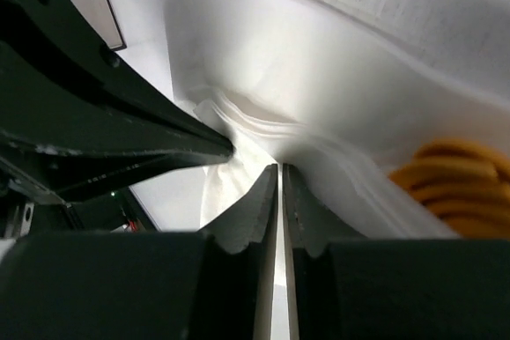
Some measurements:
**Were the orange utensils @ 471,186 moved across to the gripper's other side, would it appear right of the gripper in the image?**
No.

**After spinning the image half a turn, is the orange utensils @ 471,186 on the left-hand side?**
Yes.

